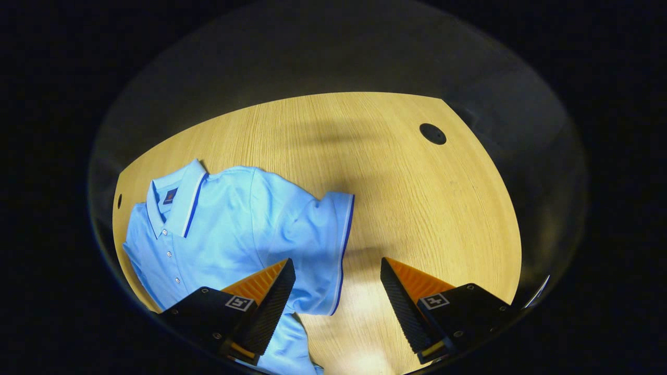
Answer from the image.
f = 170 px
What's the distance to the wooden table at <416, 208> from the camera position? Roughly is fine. Roughly 17 centimetres.
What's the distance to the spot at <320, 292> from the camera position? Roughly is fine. Roughly 13 centimetres.
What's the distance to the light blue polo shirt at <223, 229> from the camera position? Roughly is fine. Roughly 16 centimetres.
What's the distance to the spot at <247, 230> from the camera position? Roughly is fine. Roughly 16 centimetres.
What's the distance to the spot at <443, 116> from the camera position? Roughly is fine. Roughly 26 centimetres.
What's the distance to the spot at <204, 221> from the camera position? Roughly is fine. Roughly 16 centimetres.
